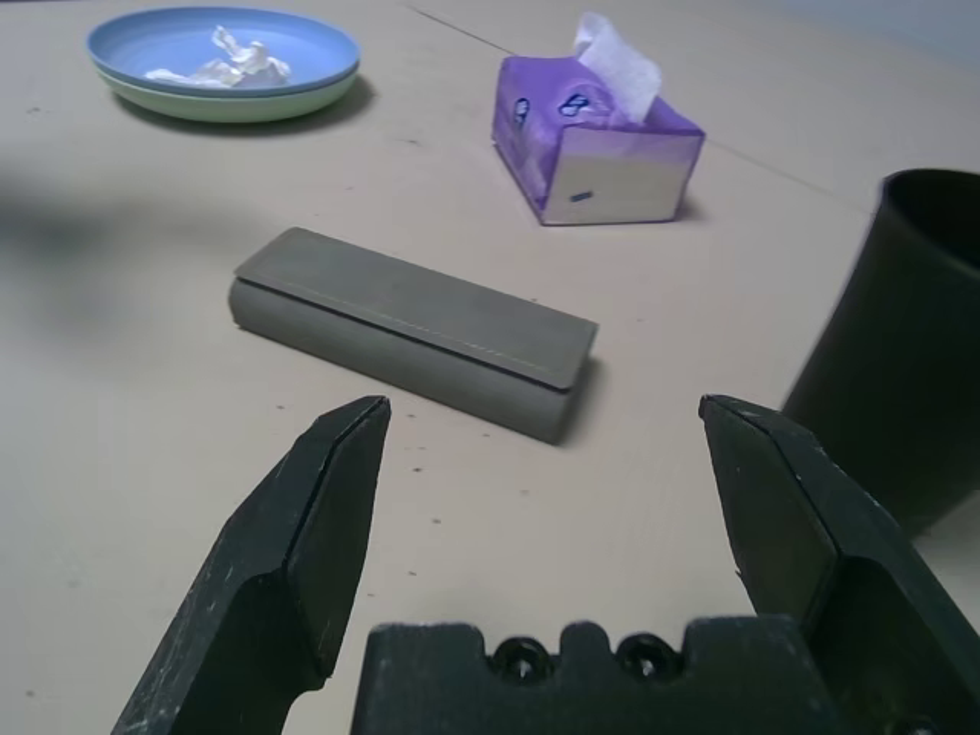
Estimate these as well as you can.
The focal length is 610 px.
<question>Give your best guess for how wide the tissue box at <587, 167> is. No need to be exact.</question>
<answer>9 centimetres</answer>
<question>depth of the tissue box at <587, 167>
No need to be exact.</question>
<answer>35 centimetres</answer>
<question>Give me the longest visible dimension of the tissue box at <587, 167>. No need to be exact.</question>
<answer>14 centimetres</answer>
